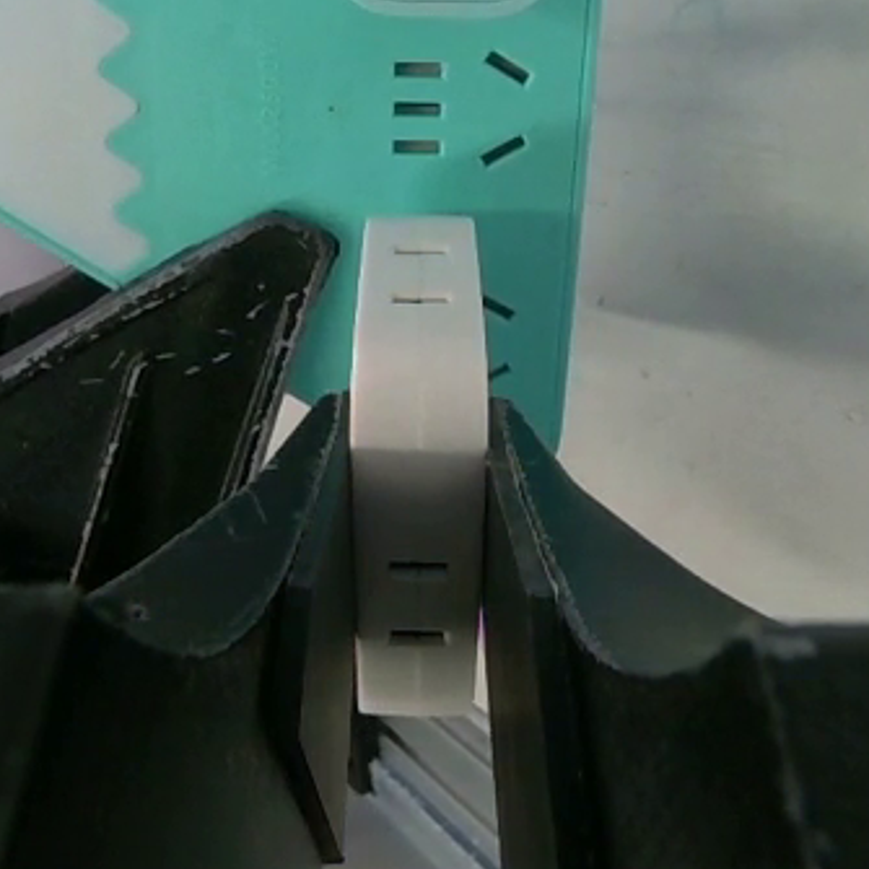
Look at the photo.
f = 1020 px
Question: The teal socket block at x=125, y=89 is how far from the camera? (in centimetres) Roughly is fine.
Answer: 16 centimetres

Question: What is the length of the white plug block at x=418, y=335 at its widest or tallest, whichever is longer? (in centimetres) Roughly is fine.
Answer: 7 centimetres

Question: Distance, the white plug block at x=418, y=335 to the teal socket block at x=125, y=89? (in centimetres) Roughly is fine.
Answer: 7 centimetres

Question: Tell me the distance from the viewpoint to the white plug block at x=418, y=335. (in centimetres) Roughly is fine.
Answer: 13 centimetres

